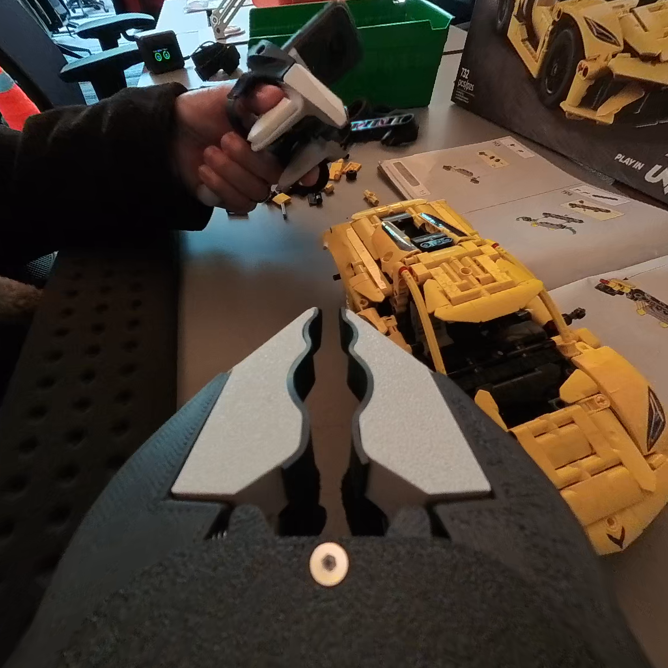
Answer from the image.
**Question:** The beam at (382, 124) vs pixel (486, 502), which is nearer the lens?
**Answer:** Pixel (486, 502), it seems.

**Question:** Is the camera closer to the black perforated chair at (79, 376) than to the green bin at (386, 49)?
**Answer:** yep

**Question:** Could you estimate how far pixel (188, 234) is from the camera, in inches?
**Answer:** Pixel (188, 234) sits about 13.3 in away.

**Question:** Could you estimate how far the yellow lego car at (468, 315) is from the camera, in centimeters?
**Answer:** The yellow lego car at (468, 315) sits about 17.2 cm away.

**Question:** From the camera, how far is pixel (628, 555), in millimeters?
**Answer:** Maybe 156 mm.

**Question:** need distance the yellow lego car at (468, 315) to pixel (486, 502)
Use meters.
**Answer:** Around 0.127 m.

